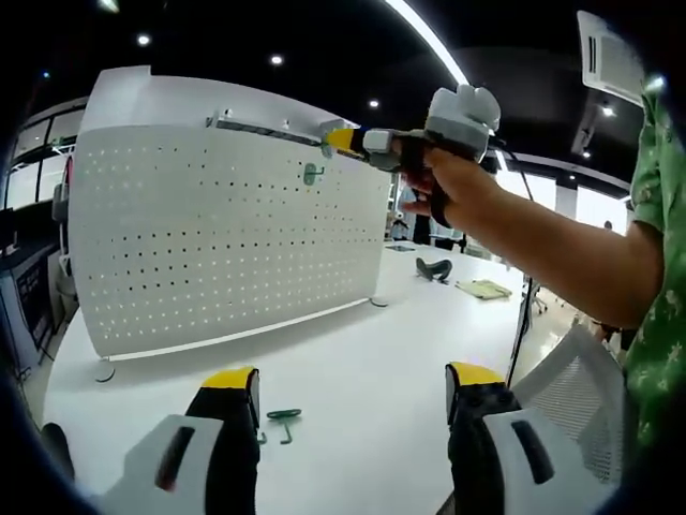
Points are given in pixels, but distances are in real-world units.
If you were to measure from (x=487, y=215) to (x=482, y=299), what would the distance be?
71.3cm

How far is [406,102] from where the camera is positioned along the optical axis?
2.875 metres

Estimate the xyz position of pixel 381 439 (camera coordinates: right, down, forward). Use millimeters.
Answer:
(40, 216, 214)

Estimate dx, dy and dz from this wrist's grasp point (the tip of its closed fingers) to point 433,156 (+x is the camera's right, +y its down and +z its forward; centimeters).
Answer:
(8.2, -15.0, 6.0)

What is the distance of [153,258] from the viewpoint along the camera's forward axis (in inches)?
9.75

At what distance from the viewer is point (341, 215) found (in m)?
0.501

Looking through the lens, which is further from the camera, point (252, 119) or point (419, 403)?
point (252, 119)

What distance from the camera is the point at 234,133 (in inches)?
11.29

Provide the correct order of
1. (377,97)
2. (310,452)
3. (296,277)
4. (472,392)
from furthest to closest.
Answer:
1. (377,97)
2. (296,277)
3. (310,452)
4. (472,392)

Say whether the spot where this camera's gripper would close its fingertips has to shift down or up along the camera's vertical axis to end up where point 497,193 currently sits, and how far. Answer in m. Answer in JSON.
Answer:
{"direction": "up", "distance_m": 0.113}

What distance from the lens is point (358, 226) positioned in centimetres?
55.1

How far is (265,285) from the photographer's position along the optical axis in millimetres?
409

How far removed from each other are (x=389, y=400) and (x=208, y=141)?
1.560 ft

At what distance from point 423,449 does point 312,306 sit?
1.247ft

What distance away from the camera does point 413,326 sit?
520mm

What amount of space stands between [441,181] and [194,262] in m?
0.358

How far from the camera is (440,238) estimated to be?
224.1 centimetres

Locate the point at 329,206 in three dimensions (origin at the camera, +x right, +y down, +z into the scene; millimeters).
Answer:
(-40, -120, 470)

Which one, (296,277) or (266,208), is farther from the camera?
(296,277)

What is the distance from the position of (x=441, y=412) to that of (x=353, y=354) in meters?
0.192

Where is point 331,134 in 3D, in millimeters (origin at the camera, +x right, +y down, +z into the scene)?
(-20, -151, 237)

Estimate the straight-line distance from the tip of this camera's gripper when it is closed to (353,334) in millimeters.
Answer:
354

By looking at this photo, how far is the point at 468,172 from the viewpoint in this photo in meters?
0.174

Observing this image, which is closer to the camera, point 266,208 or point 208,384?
point 208,384

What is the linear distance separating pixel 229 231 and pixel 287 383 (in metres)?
0.257

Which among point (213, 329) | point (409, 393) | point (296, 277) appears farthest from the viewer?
point (296, 277)

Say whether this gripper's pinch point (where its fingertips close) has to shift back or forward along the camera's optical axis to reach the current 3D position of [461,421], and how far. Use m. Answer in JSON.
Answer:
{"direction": "back", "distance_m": 0.063}
